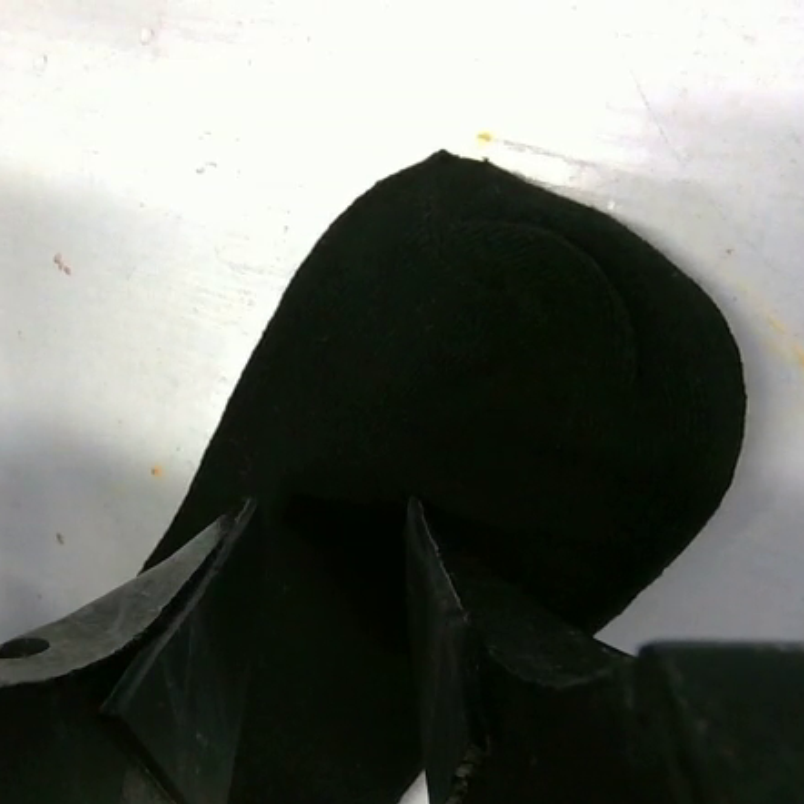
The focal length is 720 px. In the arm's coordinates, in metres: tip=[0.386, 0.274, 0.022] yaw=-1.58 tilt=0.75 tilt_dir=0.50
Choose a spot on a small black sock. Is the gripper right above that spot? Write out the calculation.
Small black sock: at (479, 350)
Going straight down, the gripper lands at: (364, 499)
Offset right in the image ≈ 0.026 m
Offset up in the image ≈ 0.035 m
Image right, in the arm's axes = (cos(yaw), sin(yaw)) = (cos(-1.58), sin(-1.58)) = (-0.009, -1.000)
Image up, in the arm's axes = (-sin(yaw), cos(yaw)) = (1.000, -0.009)
Move = offset right × image right + offset up × image up = 0.026 × (-0.009, -1.000) + 0.035 × (1.000, -0.009) = (0.035, -0.026) m
Target = tip + move = (0.386, 0.274) + (0.035, -0.026) = (0.421, 0.248) m
Distance to move = √(0.035² + (-0.026)²) = 0.044 m
Lined up (within 0.02 m)? 0.044 ≥ 0.02, so no
